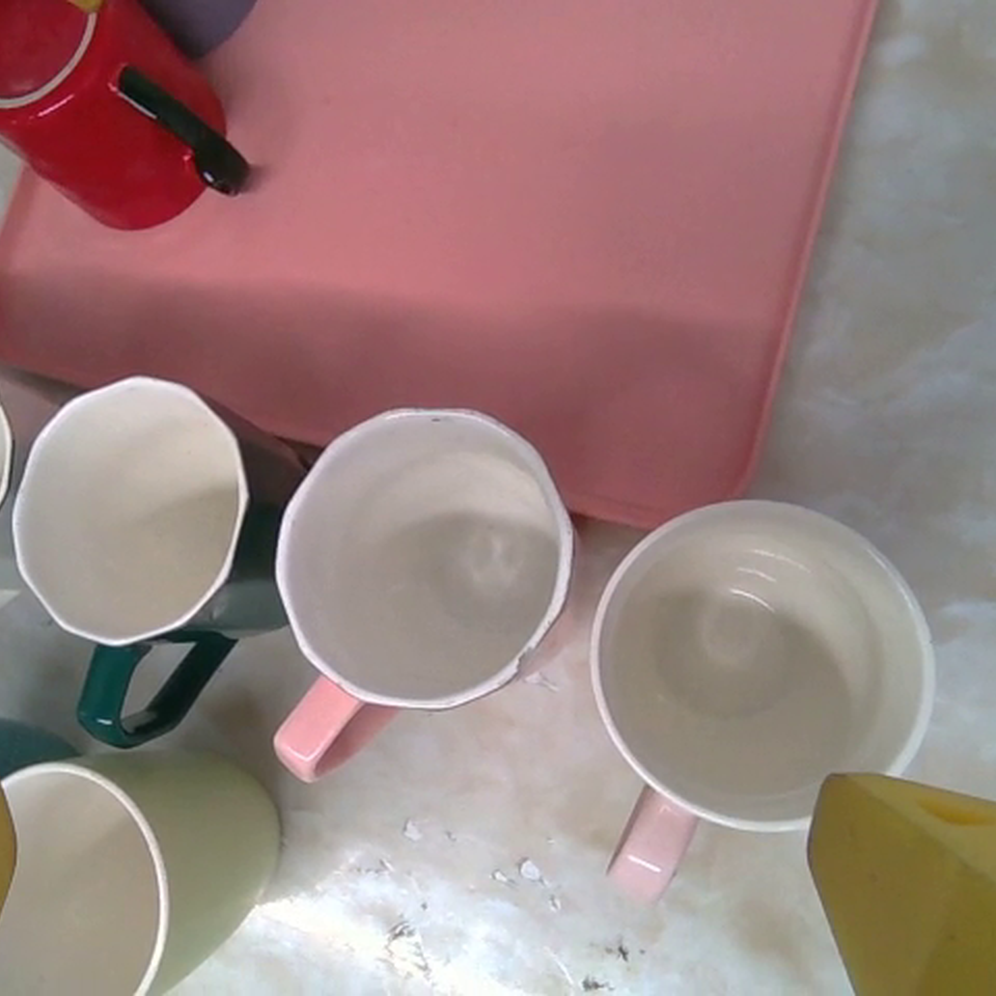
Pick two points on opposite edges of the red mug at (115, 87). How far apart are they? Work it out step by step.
True size ≈ 8.3 cm
Endpoints: (34, 169), (166, 37)
Apparent size = √((166 - 34)² + (169 - 37)²) = 187 px
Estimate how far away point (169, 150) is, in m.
0.37
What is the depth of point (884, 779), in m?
0.09
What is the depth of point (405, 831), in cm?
32.2
